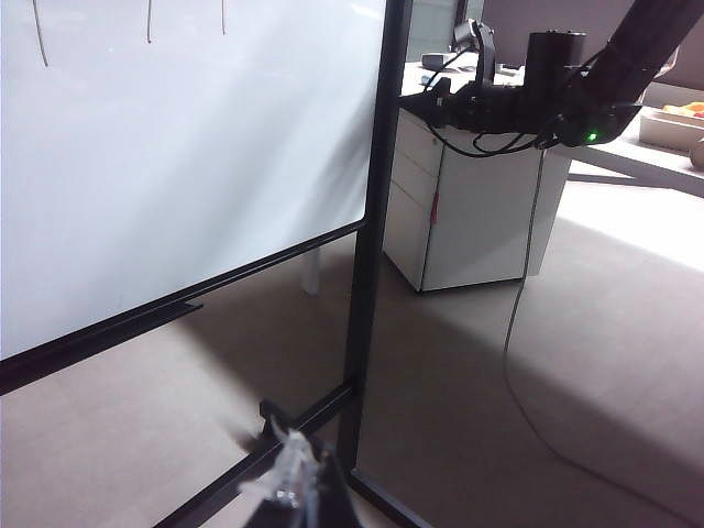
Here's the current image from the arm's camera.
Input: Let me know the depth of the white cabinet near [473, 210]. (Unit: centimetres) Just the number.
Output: 171.5
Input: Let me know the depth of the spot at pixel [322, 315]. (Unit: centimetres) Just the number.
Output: 178.7
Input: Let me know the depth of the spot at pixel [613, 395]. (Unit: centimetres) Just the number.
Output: 146.3
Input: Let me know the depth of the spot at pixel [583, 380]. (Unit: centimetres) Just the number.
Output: 151.4
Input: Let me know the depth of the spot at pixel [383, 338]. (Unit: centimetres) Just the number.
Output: 163.2
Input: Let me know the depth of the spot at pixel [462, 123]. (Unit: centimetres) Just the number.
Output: 65.2
